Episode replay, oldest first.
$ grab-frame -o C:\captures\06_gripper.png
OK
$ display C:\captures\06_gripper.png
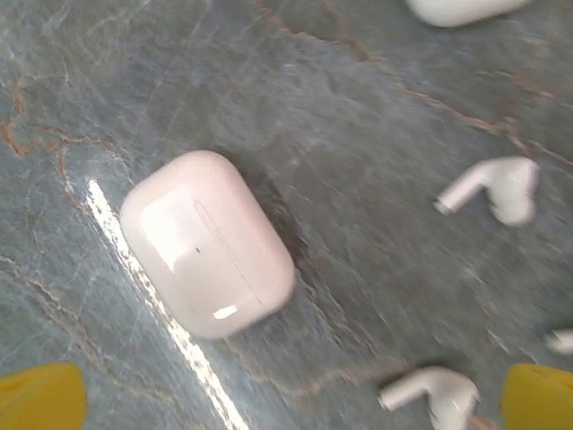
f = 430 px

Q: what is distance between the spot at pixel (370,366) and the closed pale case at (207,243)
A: 7.4 centimetres.
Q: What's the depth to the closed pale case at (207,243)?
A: 14.0 centimetres.
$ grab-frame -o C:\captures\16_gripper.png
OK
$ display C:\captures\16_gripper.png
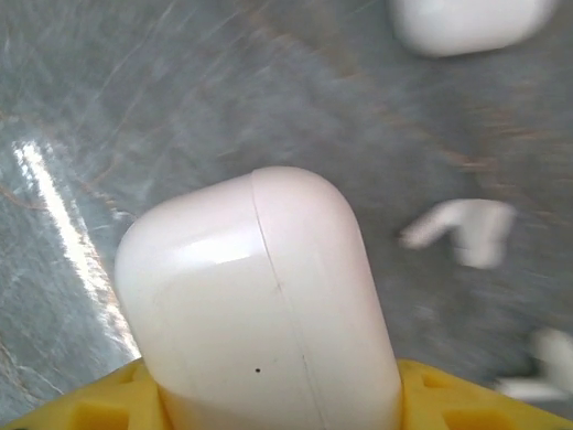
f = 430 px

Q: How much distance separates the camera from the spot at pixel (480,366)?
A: 14.9 centimetres.
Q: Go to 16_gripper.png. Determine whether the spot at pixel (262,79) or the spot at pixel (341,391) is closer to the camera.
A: The spot at pixel (341,391).
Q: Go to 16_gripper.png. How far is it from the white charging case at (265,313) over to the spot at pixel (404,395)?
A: 2.9 centimetres.
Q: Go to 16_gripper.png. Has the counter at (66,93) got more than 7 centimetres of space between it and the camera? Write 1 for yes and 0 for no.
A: 1
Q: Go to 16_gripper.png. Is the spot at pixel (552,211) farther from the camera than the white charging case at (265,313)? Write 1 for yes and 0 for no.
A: 1
